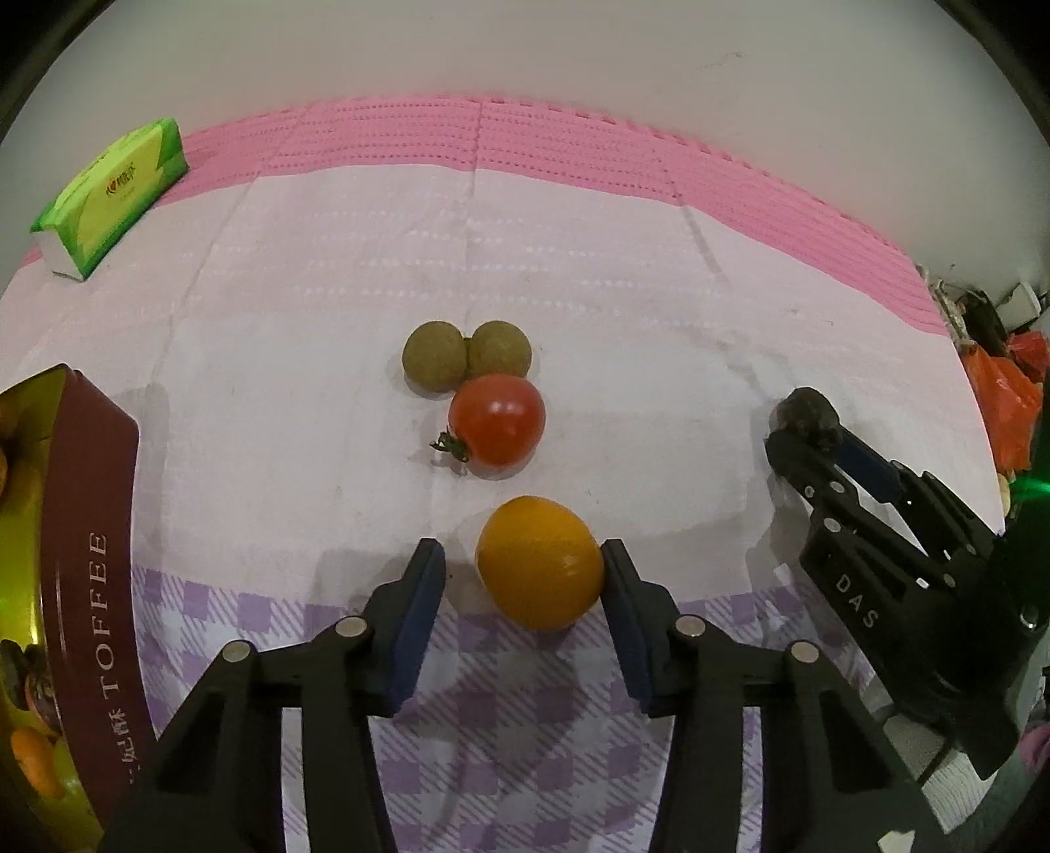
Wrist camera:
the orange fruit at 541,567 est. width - 33 millimeters.
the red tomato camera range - 120 millimeters.
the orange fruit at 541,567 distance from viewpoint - 102 millimeters.
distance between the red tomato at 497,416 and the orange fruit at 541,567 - 46 millimeters.
